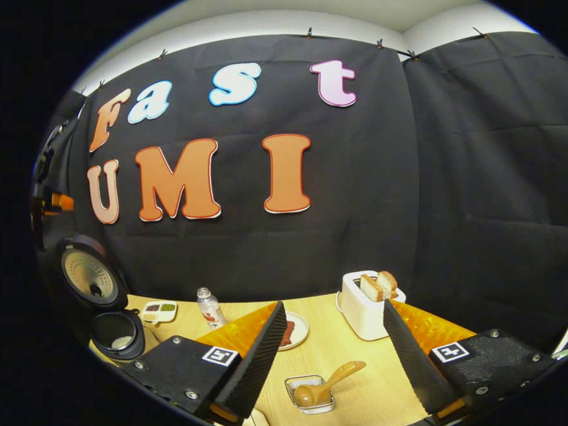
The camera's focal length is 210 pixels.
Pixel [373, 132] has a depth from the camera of 68 centimetres.
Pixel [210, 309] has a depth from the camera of 48 centimetres.
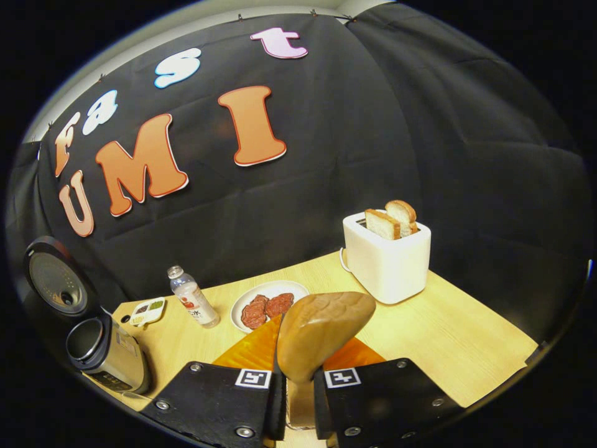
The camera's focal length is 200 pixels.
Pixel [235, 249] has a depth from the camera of 63 centimetres.
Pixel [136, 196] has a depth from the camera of 49 centimetres.
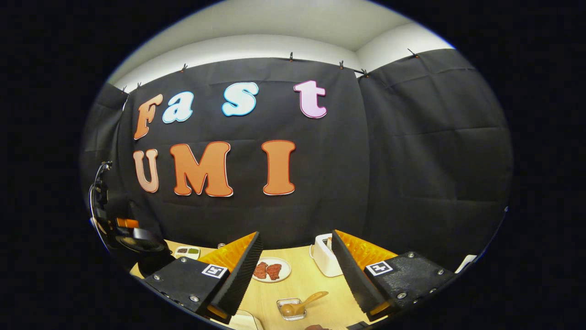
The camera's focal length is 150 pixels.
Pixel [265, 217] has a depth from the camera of 73 centimetres.
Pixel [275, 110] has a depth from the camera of 70 centimetres.
